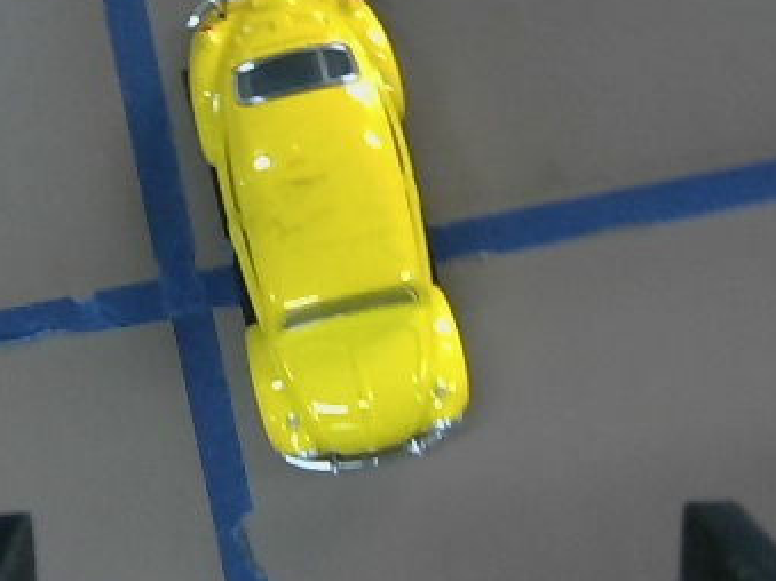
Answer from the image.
Along the direction of approach, how far does the yellow beetle car located at column 355, row 360 lie ahead of the tips (inches)? Answer in JSON. -> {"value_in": 2.6}
For alignment with the yellow beetle car located at column 355, row 360, what lateral step should the arm take (inches)? Answer in JSON. Count right as positive. -> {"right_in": 0.2}
